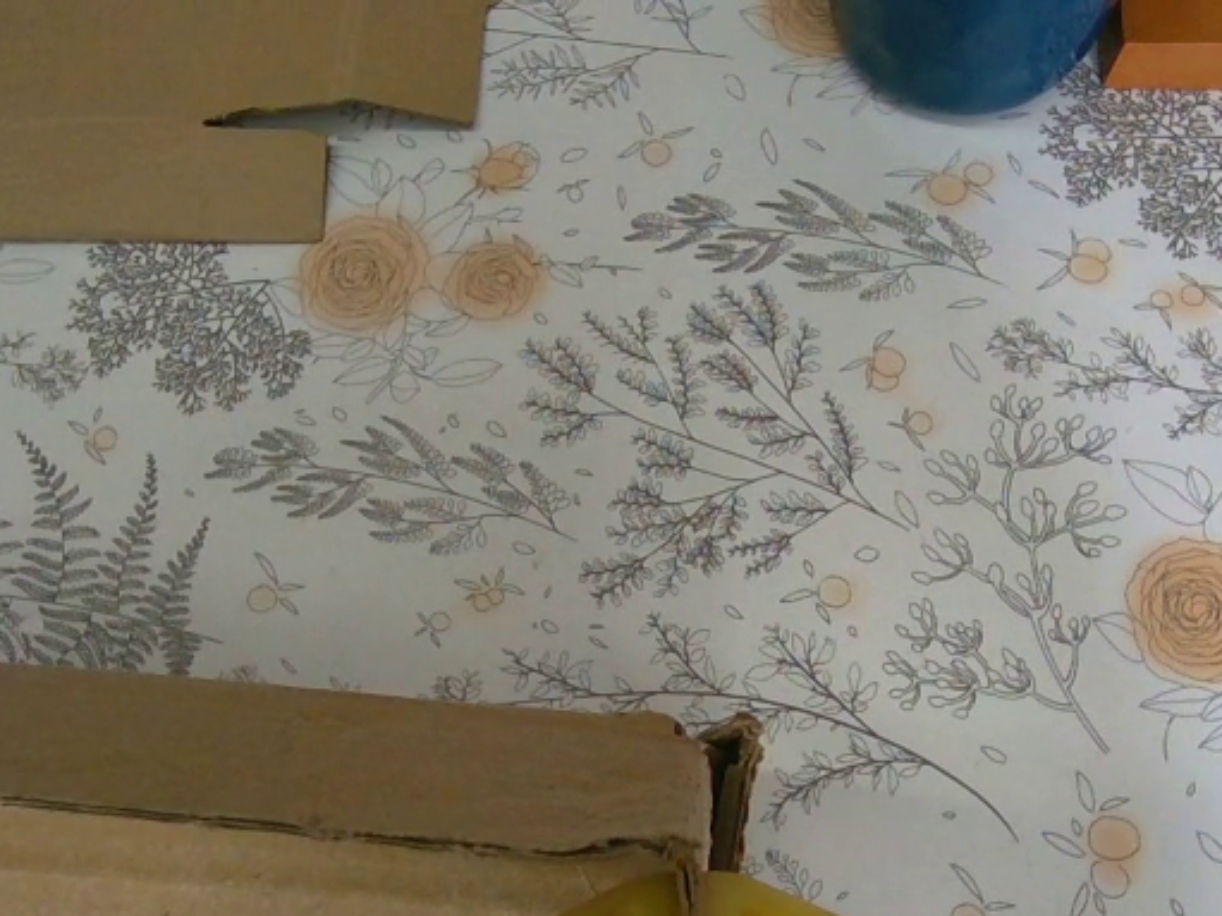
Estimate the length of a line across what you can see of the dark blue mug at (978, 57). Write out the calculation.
Real span ≈ 6.5 cm
Edge pixels: (852, 57), (1079, 57)
Apparent span = 1079 − 852 = 227 px
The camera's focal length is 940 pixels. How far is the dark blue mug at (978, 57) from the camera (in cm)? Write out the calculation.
Distance from the camera = focal length × real span ÷ apparent span = 940 × 6.5 ÷ 227 = 26.9 cm
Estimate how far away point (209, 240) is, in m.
0.289
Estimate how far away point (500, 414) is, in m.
0.272
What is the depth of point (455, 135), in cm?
29.5
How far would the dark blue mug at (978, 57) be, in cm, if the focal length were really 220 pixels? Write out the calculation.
Distance from the camera = focal length × real span ÷ apparent span = 220 × 6.5 ÷ 227 = 6.3 cm
